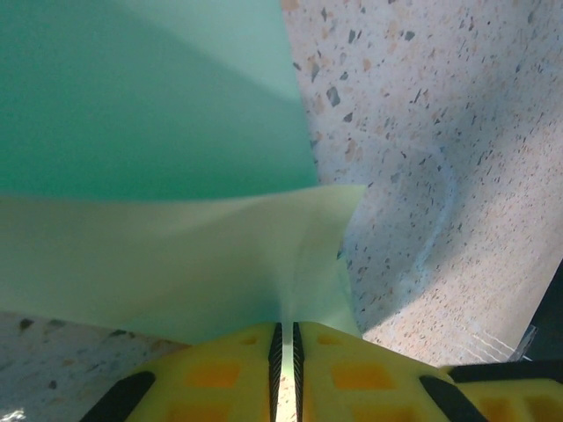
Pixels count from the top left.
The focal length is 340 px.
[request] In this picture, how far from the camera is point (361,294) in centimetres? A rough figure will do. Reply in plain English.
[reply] Looks like 12 centimetres.
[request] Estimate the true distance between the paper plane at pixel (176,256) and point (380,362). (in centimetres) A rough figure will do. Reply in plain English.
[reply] Straight line: 5 centimetres.
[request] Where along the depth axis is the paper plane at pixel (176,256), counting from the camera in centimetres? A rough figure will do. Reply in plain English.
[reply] The paper plane at pixel (176,256) sits about 6 centimetres away.
